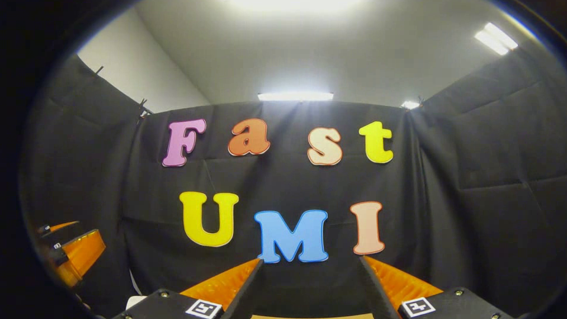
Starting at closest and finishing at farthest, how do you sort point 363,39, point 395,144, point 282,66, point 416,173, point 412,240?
point 412,240 → point 416,173 → point 395,144 → point 363,39 → point 282,66

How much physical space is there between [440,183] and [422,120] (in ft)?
1.47

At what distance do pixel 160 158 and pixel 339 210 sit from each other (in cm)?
109.3

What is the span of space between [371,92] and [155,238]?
3.45 metres

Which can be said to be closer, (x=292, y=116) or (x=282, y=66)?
(x=292, y=116)

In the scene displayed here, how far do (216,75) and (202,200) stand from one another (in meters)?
2.51

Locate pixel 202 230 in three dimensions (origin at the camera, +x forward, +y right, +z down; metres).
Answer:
(0.849, -0.425, 0.389)

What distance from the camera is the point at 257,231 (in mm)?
850

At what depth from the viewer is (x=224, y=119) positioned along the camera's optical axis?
3.535 feet

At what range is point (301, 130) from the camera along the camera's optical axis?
105.1 centimetres

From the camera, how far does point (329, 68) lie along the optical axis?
2.40 meters

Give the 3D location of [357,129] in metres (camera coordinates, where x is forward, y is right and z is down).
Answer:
(1.046, 0.426, -0.205)

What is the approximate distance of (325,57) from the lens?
2.19 m

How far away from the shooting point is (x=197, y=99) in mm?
2979

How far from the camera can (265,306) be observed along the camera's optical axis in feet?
2.32

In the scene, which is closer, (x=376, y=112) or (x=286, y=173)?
(x=286, y=173)

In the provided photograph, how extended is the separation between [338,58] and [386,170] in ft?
6.69

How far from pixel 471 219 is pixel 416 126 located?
2.314 feet

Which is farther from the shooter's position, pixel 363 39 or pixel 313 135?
pixel 363 39

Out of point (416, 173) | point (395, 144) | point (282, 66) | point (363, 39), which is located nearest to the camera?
point (416, 173)

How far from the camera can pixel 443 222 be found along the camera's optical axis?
602mm

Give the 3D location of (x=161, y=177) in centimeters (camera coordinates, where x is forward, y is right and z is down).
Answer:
(95.7, -72.8, 9.1)

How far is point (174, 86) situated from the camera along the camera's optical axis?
2351 millimetres
